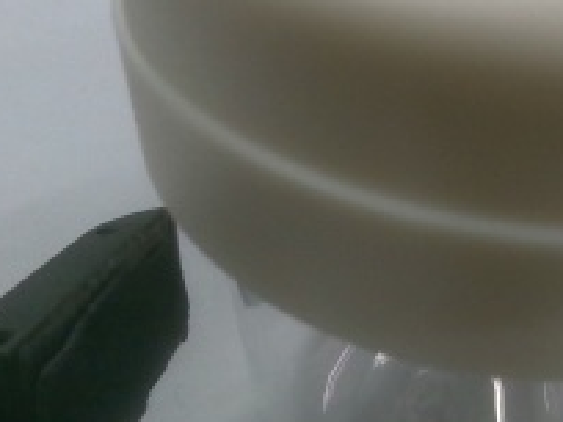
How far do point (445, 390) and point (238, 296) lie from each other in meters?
0.06

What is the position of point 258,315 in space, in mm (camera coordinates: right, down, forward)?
(-5, 26, 156)

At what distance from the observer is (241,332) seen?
0.15 m

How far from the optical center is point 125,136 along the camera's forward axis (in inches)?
8.27

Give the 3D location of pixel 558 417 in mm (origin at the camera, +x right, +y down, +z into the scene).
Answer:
(63, 48, 129)

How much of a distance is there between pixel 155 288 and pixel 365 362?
0.234ft

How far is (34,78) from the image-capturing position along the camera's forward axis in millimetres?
237

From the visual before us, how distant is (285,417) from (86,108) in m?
0.14

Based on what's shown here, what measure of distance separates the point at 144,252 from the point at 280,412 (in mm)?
67

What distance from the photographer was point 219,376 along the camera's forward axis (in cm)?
14.5

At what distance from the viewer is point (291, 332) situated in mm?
152

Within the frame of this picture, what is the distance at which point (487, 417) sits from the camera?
0.13m

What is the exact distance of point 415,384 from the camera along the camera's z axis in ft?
0.45

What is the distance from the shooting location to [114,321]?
7.8cm

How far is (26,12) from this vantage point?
0.27 m

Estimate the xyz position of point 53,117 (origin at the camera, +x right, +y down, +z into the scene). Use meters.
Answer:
(-0.076, -0.032, 0.219)

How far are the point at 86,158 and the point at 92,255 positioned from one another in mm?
128
